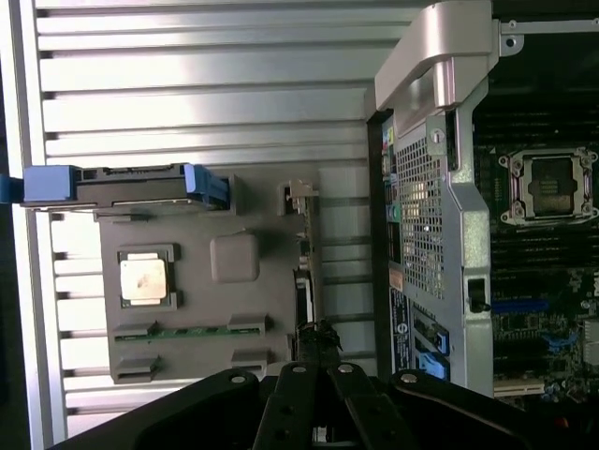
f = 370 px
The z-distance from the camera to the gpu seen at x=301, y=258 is 30.4 cm.
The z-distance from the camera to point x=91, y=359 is 37.5 cm.
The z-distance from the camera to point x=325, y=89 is 37.1 cm.
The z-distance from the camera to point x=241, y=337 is 34.7 cm.
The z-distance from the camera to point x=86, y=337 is 37.3 cm.
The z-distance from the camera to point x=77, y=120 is 36.6 cm.
